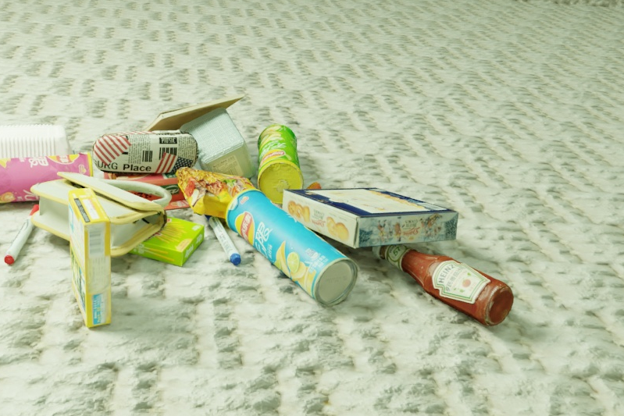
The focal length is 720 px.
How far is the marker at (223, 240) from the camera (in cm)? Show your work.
Opposite edges: (210, 216), (238, 264)
Real span across the line of sight ~ 8.1 cm
Span in the image = sqrt((238 - 210)**2 + (264 - 216)**2) = 56 px
Depth = focal length * real span / span in the image = 720 * 8.1 / 56 = 104.1 cm
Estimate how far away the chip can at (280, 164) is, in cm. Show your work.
Opposite edges: (268, 126), (282, 204)
Real span across the line of sight ~ 13.2 cm
Span in the image = sqrt((282 - 268)**2 + (204 - 126)**2) = 79 px
Depth = focal length * real span / span in the image = 720 * 13.2 / 79 = 120.3 cm
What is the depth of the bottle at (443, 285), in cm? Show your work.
Opposite edges: (374, 247), (508, 313)
Real span across the line of sight ~ 19.6 cm
Span in the image = sqrt((508 - 374)**2 + (313 - 247)**2) = 149 px
Depth = focal length * real span / span in the image = 720 * 19.6 / 149 = 94.7 cm
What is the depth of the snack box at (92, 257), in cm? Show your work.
Opposite edges: (86, 188), (90, 327)
Real span across the line of sight ~ 16.3 cm
Span in the image = sqrt((90 - 86)**2 + (327 - 188)**2) = 139 px
Depth = focal length * real span / span in the image = 720 * 16.3 / 139 = 84.4 cm
